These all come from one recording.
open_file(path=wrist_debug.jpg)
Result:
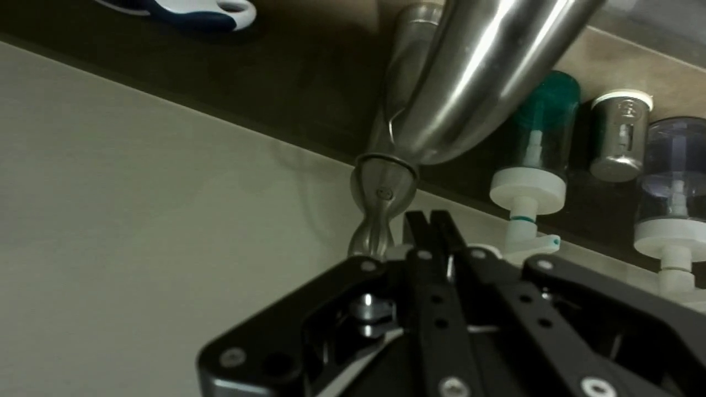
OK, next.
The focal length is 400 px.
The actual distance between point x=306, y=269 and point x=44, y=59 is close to 32.5 cm.
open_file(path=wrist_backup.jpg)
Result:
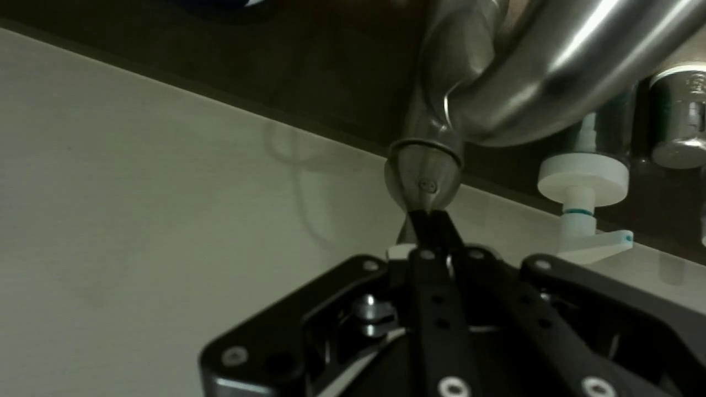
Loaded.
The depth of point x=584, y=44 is 9.3 cm.
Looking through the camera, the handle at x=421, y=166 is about 24.8 cm away.
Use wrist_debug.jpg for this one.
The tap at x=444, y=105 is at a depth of 13.7 cm.
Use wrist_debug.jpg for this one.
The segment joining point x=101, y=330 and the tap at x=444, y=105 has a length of 37.0 cm.
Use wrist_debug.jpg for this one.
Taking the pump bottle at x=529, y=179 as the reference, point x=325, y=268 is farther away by 7.6 cm.
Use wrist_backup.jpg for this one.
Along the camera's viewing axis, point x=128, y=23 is 35.0 cm out.
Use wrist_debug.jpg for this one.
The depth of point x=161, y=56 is 38.8 cm.
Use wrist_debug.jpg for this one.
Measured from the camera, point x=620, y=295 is 10.5 cm away.
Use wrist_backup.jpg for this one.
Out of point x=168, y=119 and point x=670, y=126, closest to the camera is point x=670, y=126.
